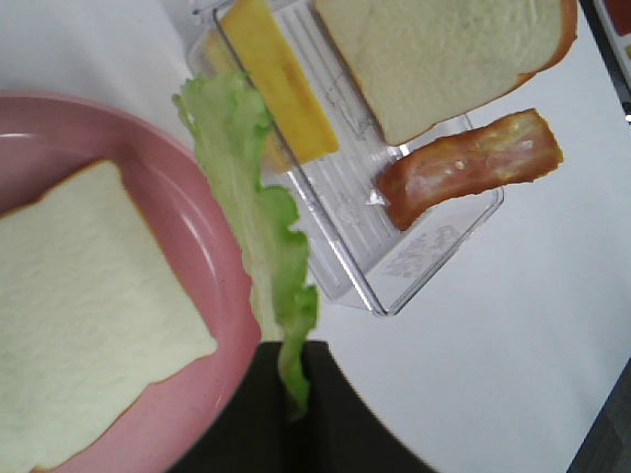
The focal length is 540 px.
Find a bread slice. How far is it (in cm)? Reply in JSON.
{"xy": [67, 312], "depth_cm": 23.2}
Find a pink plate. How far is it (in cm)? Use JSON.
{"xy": [9, 142], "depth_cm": 24.0}
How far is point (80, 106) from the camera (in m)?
0.239
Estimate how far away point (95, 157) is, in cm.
25.7
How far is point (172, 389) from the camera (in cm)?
27.3
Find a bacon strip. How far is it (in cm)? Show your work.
Pixel: (515, 148)
Endpoints: (456, 135), (478, 191)
Span in the image = √((478 - 456)² + (191 - 135)²) = 60 px
Physical span ≈ 4.0 cm
Distance = focal length × physical span / span in the image = 540 × 4.0 / 60 = 36.0 cm
